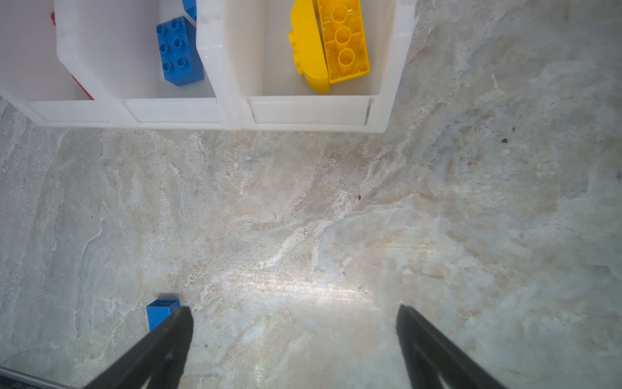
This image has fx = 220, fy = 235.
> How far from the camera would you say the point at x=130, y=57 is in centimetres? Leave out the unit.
20.2
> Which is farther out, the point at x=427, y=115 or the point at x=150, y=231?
point at x=150, y=231
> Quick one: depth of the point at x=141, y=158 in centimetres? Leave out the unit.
25.2
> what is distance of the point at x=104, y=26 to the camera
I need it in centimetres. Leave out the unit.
17.8
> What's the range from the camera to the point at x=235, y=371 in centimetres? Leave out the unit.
24.8
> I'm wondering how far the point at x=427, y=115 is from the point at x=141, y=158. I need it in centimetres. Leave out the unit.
29.9
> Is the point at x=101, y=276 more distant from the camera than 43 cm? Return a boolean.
False
